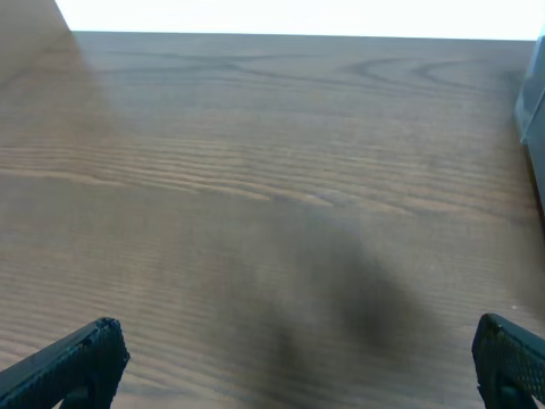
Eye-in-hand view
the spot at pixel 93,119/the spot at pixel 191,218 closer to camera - the spot at pixel 191,218
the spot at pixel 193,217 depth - 0.363 metres
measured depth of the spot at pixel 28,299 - 0.322 metres
